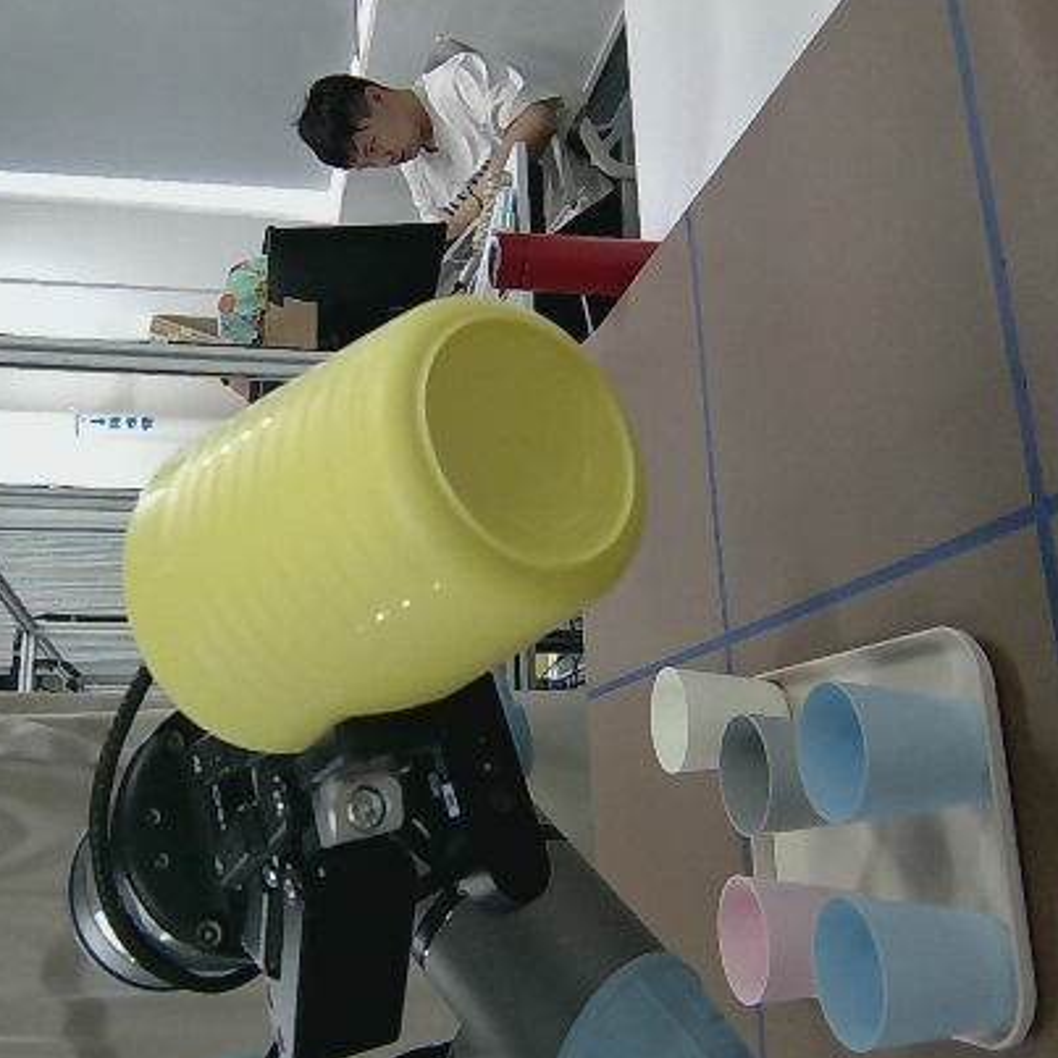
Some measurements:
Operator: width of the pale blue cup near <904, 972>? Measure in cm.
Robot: 6.7 centimetres
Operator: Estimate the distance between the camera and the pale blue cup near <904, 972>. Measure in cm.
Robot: 60.1 centimetres
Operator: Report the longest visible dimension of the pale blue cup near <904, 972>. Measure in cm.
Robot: 9.8 centimetres
